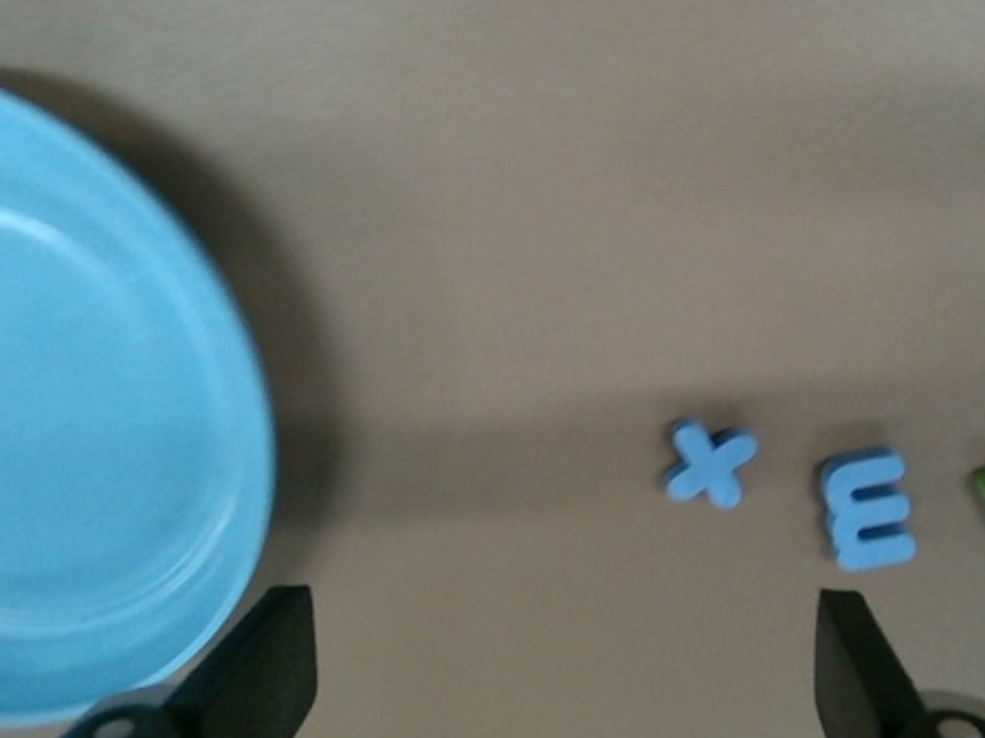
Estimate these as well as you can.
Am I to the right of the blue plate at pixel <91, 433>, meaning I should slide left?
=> Yes.
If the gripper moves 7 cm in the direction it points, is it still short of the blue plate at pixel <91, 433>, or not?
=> Yes.
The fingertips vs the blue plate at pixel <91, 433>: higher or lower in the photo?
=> Lower.
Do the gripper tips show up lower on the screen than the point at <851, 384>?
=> Yes.
